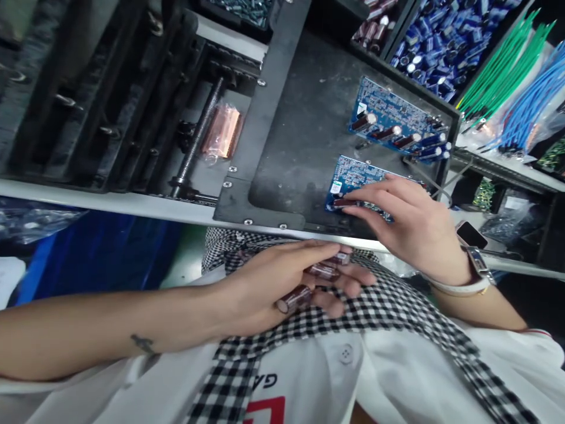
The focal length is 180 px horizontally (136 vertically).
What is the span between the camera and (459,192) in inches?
19.47

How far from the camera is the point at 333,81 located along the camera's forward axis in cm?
20.5

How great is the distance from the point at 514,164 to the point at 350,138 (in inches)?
20.81

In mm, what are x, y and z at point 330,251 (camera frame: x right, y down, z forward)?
(46, 49, 167)

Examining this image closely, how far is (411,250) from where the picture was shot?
0.486 ft

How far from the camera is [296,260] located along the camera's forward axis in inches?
5.67

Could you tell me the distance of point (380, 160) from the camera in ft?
0.770

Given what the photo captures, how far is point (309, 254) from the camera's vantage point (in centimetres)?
15.3

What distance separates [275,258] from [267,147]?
147 millimetres

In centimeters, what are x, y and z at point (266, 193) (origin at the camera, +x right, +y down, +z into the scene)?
(-1.5, -2.6, 19.8)

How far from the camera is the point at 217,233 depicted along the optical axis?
1.424ft

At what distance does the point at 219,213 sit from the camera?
0.147 m

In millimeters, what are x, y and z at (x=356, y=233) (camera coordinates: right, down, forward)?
(96, 37, 226)

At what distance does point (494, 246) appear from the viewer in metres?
0.567
